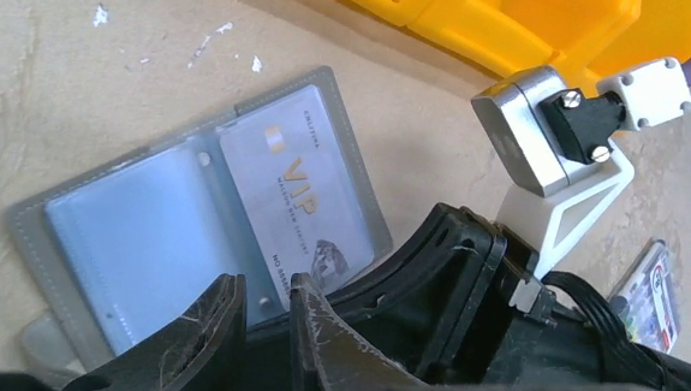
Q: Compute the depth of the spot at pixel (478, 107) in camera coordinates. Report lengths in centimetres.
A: Roughly 20.0 centimetres.
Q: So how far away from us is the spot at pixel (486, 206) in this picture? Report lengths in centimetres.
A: Roughly 35.3 centimetres.
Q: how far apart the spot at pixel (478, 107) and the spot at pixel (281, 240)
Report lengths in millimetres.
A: Roughly 100 millimetres.
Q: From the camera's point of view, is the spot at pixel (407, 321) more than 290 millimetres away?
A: Nope.
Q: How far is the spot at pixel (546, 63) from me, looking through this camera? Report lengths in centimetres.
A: Roughly 31.7 centimetres.
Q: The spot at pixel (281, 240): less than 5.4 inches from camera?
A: Nope.
